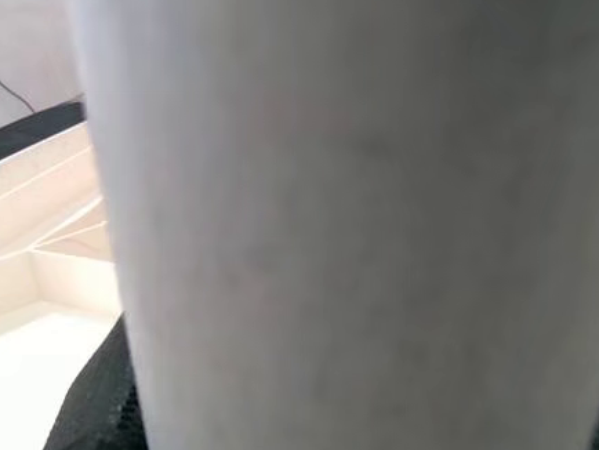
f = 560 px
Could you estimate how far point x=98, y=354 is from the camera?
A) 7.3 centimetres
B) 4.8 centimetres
A
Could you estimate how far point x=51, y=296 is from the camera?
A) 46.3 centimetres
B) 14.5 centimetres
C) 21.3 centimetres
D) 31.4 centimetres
D
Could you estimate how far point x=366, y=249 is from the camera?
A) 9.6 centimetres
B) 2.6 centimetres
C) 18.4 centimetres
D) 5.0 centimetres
D
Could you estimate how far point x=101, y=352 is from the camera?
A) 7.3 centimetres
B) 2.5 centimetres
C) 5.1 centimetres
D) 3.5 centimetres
A
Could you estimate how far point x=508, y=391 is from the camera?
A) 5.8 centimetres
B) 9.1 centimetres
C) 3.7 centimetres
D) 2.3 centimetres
A
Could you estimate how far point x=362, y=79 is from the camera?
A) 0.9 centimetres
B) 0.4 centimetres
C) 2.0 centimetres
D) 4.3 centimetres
D
